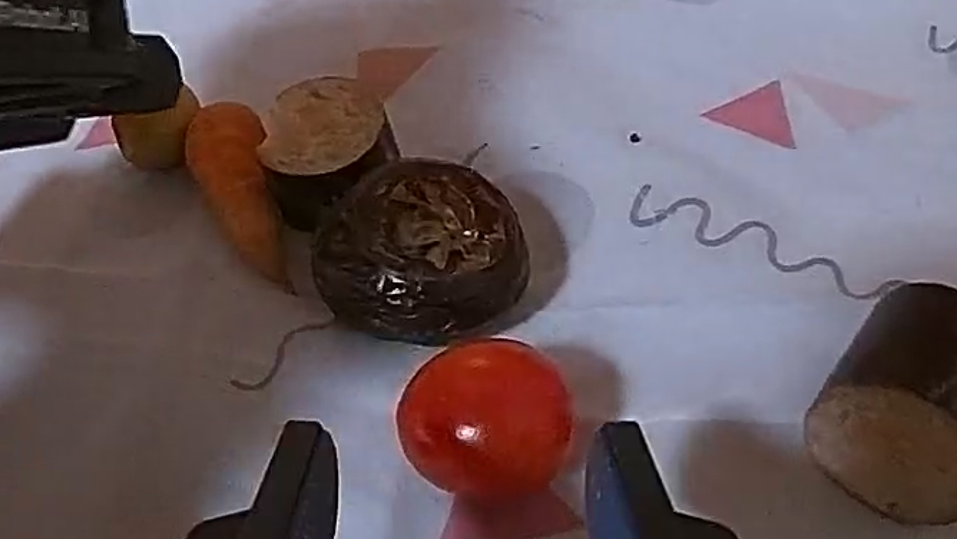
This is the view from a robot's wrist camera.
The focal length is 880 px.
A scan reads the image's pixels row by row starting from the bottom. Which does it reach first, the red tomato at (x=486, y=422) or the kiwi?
the red tomato
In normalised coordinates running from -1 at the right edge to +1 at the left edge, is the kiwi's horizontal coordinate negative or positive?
positive
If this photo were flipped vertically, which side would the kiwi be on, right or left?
left
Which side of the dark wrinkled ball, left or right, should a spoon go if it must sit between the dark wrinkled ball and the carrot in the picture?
left
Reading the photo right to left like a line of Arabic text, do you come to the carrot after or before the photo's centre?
after
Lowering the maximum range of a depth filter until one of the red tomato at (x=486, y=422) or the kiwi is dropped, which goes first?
the kiwi
